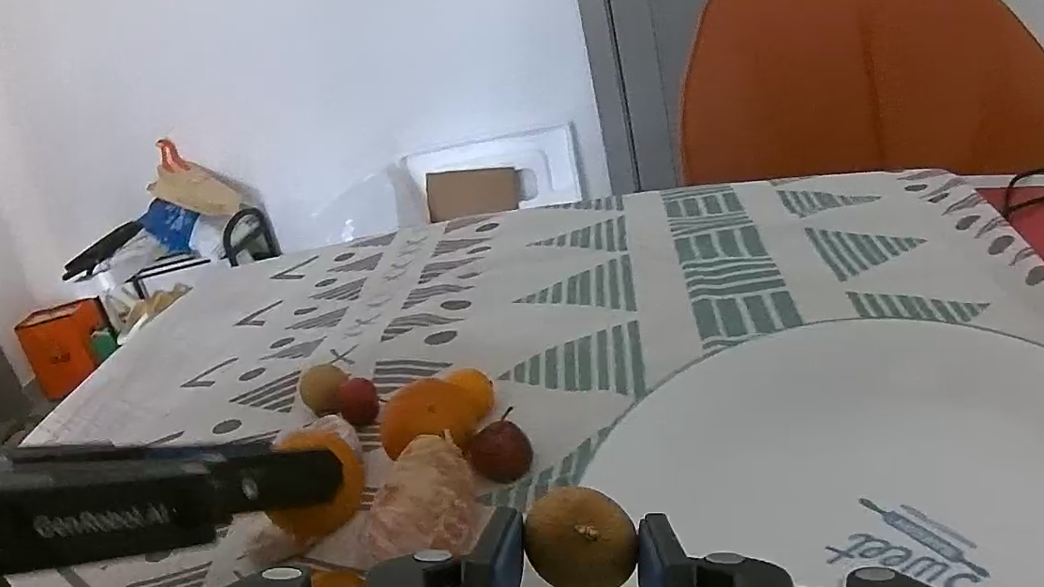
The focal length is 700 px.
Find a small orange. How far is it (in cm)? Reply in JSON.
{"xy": [426, 405], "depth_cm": 29.0}
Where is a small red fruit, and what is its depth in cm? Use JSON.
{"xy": [354, 397], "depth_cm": 33.8}
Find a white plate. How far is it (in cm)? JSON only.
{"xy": [968, 460], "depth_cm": 23.0}
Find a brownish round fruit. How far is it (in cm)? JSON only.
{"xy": [577, 533], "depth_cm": 12.3}
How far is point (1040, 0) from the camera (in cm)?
95.8
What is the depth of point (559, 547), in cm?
12.3
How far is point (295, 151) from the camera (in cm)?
178.0
